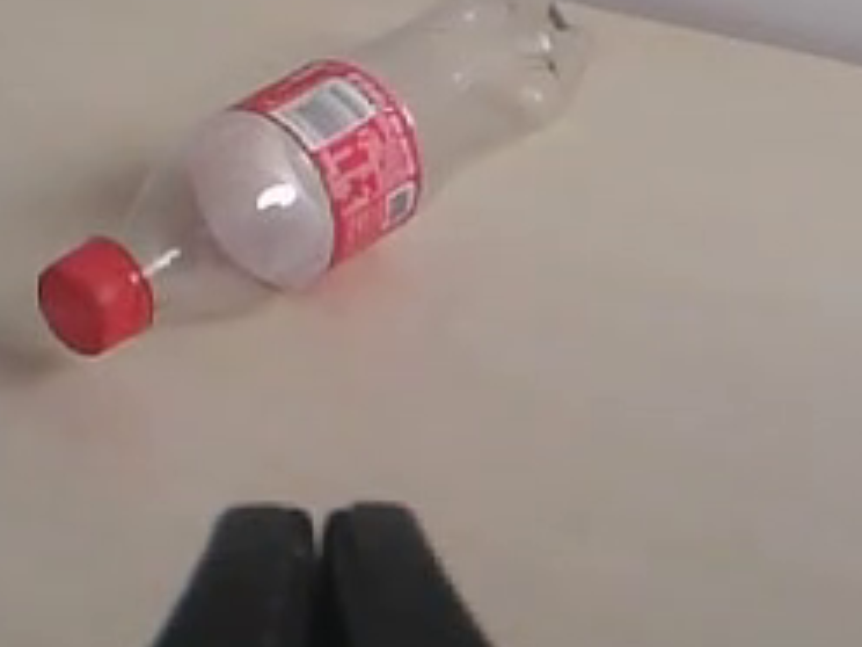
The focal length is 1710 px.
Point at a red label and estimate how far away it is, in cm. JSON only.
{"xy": [349, 120], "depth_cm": 54.4}
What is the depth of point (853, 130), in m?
0.666
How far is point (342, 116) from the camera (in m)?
0.543
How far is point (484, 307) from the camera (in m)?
0.559
